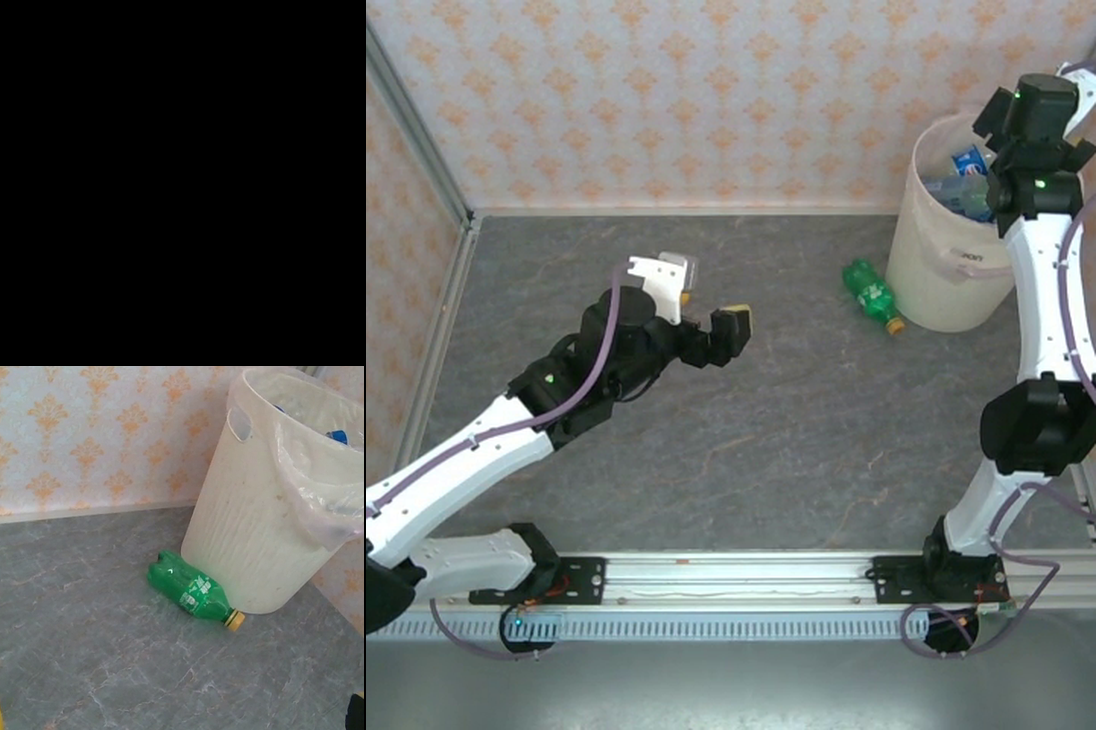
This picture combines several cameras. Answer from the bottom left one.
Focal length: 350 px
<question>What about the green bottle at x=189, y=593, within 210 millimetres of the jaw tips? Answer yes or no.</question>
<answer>no</answer>
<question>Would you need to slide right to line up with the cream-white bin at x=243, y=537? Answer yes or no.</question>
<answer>yes</answer>
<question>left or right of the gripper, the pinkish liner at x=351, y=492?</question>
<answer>right</answer>
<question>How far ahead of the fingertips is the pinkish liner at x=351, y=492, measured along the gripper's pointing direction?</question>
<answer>roughly 329 millimetres</answer>
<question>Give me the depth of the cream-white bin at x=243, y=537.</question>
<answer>roughly 492 millimetres</answer>
